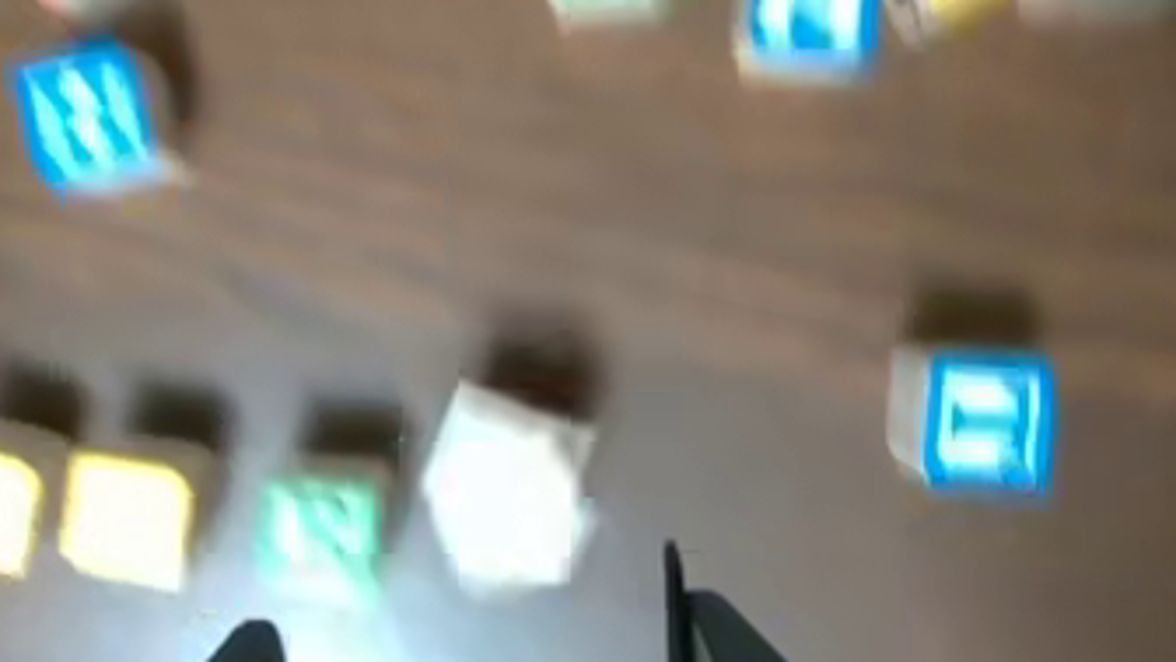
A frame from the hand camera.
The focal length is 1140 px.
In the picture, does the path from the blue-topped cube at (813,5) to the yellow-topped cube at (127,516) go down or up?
down

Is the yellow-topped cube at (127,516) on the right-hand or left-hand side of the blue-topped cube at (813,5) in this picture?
left

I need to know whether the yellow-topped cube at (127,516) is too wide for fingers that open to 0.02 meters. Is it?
Yes

